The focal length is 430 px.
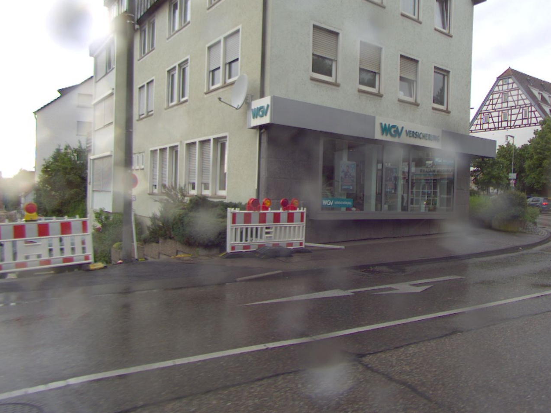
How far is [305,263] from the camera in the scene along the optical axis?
34.9 feet

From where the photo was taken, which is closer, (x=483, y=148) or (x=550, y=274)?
(x=550, y=274)

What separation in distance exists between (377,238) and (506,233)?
6.26 m

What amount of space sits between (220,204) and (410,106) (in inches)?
297

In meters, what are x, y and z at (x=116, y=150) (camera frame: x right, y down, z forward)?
(-7.91, -2.68, 21.64)

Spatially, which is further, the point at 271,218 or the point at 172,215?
the point at 172,215

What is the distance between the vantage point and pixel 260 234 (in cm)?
1043

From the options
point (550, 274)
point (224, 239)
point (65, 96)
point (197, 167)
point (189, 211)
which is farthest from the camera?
point (65, 96)

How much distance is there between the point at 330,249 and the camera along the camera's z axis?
11006 mm

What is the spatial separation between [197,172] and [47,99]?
116 ft

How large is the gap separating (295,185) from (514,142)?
2510 inches

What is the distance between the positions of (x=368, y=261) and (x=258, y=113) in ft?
14.7

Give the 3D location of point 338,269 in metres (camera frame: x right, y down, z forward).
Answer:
(1.36, 1.31, 9.27)

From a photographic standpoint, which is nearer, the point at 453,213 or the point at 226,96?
the point at 226,96

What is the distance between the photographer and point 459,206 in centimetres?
1652

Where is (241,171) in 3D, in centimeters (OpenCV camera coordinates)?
(-98, -97, 1234)

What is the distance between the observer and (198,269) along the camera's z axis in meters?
10.0

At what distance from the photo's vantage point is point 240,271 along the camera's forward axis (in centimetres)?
1020

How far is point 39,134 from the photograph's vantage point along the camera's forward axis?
43.0 m

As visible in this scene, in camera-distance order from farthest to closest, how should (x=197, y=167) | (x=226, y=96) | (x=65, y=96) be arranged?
1. (x=65, y=96)
2. (x=197, y=167)
3. (x=226, y=96)

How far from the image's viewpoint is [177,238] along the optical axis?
12.2 meters

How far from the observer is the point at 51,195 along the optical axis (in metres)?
34.5

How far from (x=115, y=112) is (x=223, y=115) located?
1069 centimetres
